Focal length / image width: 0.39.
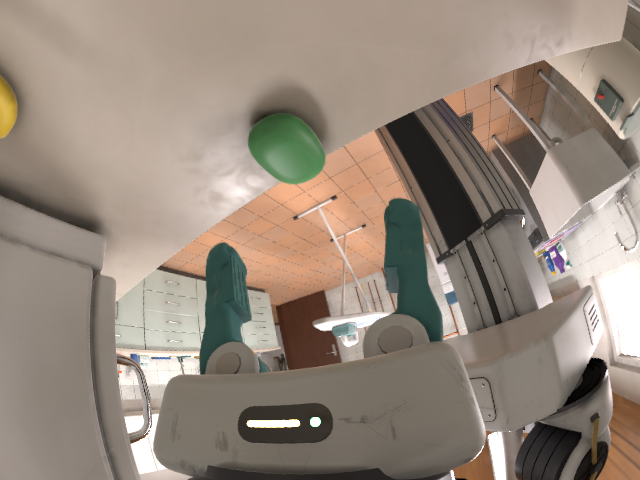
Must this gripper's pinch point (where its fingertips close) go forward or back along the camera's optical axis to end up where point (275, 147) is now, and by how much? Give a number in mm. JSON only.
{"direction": "forward", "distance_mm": 54}

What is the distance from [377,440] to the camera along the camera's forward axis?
3.2cm

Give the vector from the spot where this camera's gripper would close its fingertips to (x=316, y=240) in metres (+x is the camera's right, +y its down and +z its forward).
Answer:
(-0.028, 0.006, 2.281)

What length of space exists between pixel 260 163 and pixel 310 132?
0.046m

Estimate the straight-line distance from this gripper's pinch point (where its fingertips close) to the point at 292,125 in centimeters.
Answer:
9.4

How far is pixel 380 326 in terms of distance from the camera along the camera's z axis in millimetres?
66

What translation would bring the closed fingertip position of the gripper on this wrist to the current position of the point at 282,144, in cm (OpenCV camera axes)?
(-2.3, -6.9, 5.3)

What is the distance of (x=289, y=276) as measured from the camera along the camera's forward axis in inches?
124.68

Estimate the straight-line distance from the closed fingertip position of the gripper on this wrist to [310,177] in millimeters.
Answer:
111

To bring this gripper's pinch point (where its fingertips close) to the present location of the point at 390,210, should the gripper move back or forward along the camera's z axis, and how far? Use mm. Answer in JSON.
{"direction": "back", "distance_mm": 19}

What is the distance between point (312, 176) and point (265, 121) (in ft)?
0.228

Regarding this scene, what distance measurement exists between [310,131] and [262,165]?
47 mm

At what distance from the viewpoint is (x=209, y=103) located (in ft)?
0.497

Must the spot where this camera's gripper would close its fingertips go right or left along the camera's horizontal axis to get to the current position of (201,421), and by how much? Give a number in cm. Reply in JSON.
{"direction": "left", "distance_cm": 2.0}

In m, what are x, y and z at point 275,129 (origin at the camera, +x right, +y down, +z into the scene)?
(-0.032, -0.078, 0.165)

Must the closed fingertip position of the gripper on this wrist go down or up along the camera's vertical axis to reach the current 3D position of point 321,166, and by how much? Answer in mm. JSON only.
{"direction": "up", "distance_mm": 62}

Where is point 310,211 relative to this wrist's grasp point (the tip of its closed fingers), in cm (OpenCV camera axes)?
(-6.6, -21.3, 175.6)

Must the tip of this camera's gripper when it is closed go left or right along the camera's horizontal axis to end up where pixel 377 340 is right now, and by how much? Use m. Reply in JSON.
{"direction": "right", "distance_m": 0.020}

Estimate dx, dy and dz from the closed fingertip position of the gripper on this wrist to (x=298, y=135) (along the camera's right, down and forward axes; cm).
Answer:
(-1.1, -7.6, 5.1)

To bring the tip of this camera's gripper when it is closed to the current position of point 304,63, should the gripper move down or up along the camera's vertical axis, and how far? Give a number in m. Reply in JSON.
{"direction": "up", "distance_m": 0.119}
